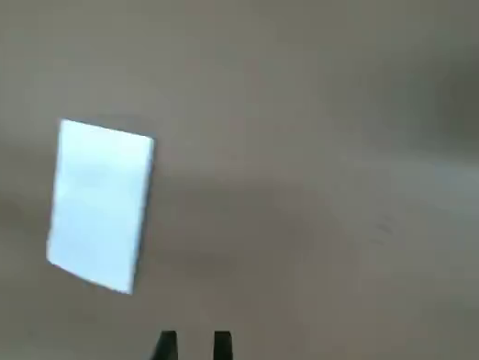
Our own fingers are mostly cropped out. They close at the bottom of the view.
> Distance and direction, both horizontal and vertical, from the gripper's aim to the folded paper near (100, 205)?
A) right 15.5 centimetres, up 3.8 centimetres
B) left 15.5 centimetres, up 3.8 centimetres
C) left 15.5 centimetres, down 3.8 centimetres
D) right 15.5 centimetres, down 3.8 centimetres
B
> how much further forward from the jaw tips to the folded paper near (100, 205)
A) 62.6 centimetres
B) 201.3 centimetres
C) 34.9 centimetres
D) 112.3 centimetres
C
